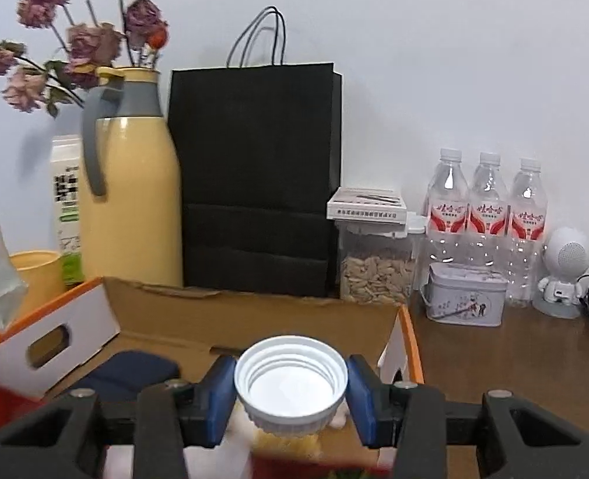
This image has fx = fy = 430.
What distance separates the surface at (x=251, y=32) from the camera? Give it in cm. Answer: ~64.8 cm
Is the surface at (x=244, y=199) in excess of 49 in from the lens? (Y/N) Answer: N
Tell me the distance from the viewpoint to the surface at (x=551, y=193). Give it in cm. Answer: ~59.6 cm
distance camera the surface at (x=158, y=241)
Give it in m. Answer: ~0.516 m
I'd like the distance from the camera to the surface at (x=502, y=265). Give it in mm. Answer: ~586 mm
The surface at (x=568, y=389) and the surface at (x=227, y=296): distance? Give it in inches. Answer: ~14.5 in
